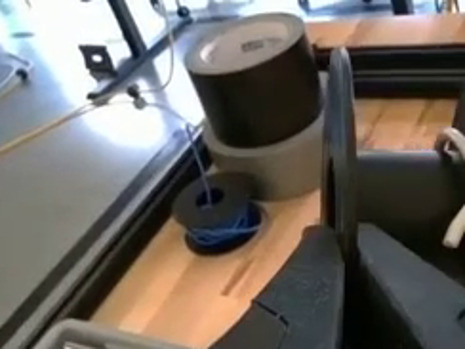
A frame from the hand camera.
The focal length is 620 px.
Operator: For a two-finger grasp, how wide is the black spool at 254,73, in millimeters?
Robot: 99
Operator: What's the camera depth reading for the black spool at 254,73, in millimeters?
Robot: 482
